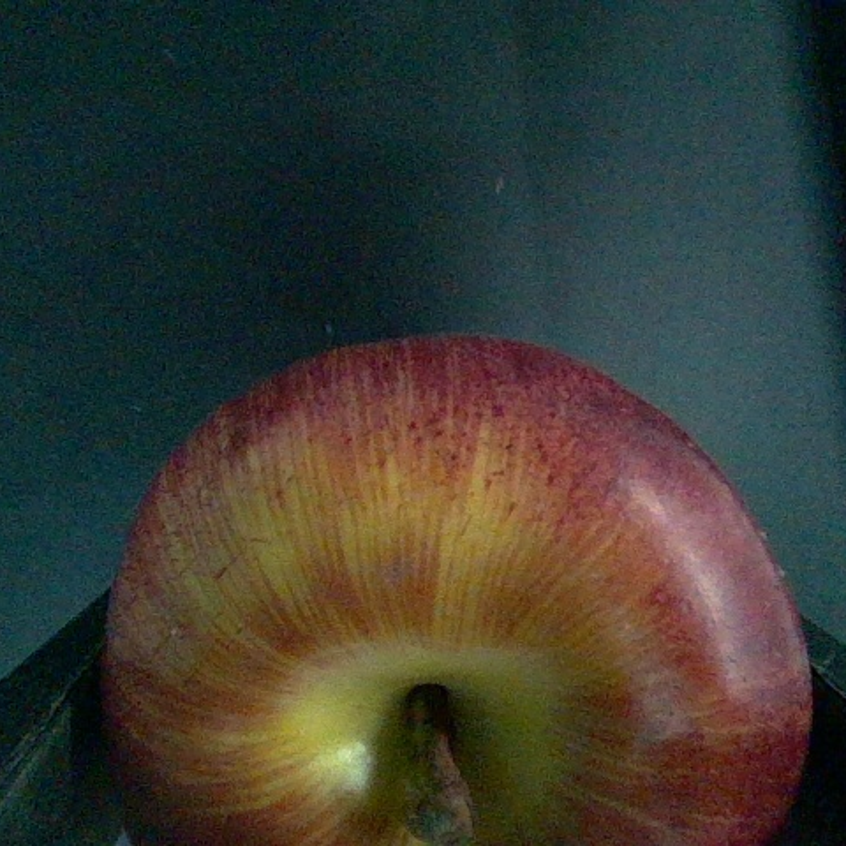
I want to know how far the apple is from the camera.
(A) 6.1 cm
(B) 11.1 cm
(A) 6.1 cm
